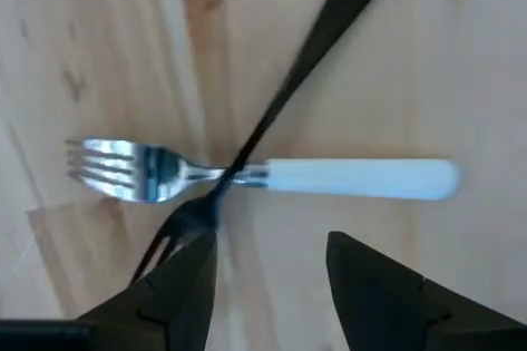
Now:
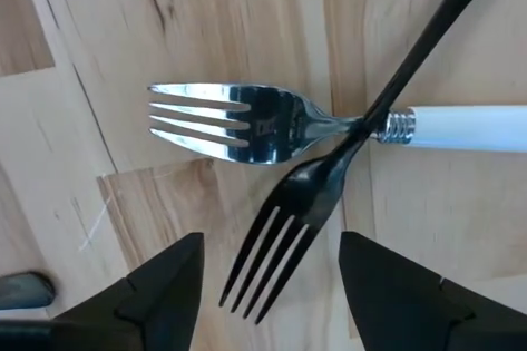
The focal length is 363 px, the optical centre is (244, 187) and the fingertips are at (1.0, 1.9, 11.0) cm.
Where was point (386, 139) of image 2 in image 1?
[247, 184]
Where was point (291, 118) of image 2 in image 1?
[171, 168]
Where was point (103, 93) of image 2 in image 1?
[31, 144]
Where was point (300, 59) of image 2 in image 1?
[183, 124]
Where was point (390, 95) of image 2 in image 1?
[245, 151]
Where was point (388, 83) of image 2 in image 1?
[246, 142]
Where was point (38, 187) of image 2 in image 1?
out of view
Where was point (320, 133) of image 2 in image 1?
[195, 179]
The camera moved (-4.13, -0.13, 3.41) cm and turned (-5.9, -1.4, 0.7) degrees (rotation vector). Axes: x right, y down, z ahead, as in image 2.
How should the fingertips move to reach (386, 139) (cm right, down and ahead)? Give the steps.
Match in image 1: (247, 184)
Lens distortion: small
With the camera's turn undone = (247, 184) rotated by (5.9, 1.4, -0.7) degrees = (256, 146)
Parallax in x = 256 − 386 = -130 px
Pixels from centre = 256 − 244 = 12 px
Depth = (focal length × move right − pixels from centre × move ahead) / parallax = (363 × (-4.13) − 12 × 3.41) / (-130) = (-1499.19 − 40.92) / (-130) = -1540.11 / (-130) = 11.8 cm
Right of the camera = (x − centre x) × depth / focal length = (386 − 244) × 11.8 / 363 = 4.6 cm
Down from the camera = (y − centre y) × depth / focal length = (139 − 187) × 11.8 / 363 = -1.6 cm
Offset = (right, down, depth) − fingertips = (4.6, -1.6, 11.8) − (1.0, 1.9, 11.0) = (3.6, -3.5, 0.8) cm
Between the fingers? no
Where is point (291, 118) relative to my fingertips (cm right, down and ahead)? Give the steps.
Match in image 1: (171, 168)
Lens distortion: small
With the camera's turn undone = (171, 168) rotated by (5.9, 1.4, -0.7) degrees = (179, 131)
Parallax in x = 179 − 291 = -112 px
Pixels from centre = 179 − 244 = -65 px
Depth = (focal length × move right − pixels from centre × move ahead) / parallax = (363 × (-4.13) − (-65) × 3.41) / (-112) = (-1499.19 − (-221.65)) / (-112) = -1277.54 / (-112) = 11.4 cm
Right of the camera = (x − centre x) × depth / focal length = (291 − 244) × 11.4 / 363 = 1.5 cm
Down from the camera = (y − centre y) × depth / focal length = (118 − 187) × 11.4 / 363 = -2.2 cm
Offset = (right, down, depth) − fingertips = (1.5, -2.2, 11.4) − (1.0, 1.9, 11.0) = (0.5, -4.1, 0.4) cm
Between the fingers? no
